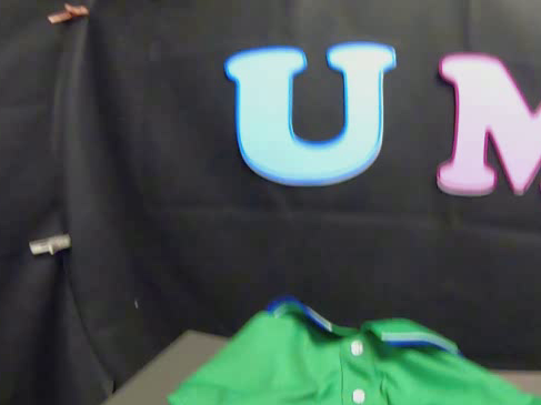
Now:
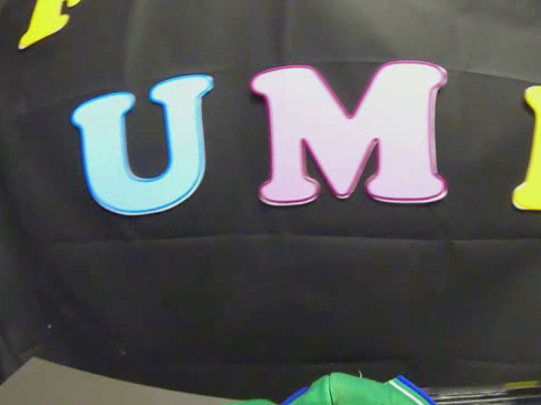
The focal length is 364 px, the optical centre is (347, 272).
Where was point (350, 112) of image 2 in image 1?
[533, 110]
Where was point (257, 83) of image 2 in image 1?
[446, 67]
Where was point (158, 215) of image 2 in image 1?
[319, 188]
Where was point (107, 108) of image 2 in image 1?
[273, 64]
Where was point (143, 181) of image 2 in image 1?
[309, 147]
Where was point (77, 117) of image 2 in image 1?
[232, 68]
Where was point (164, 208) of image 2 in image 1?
[331, 180]
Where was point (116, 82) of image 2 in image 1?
[284, 40]
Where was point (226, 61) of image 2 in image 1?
[406, 42]
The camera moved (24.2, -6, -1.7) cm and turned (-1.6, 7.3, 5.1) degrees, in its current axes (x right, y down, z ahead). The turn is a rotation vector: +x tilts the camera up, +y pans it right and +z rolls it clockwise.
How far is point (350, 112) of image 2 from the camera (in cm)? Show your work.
Match in image 1: (533, 110)
Lens distortion: too large to triangulate
Depth by eye ≈ 60.8 cm
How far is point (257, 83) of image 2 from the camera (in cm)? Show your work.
Match in image 1: (446, 67)
Lens distortion: too large to triangulate
Depth by eye ≈ 58.2 cm
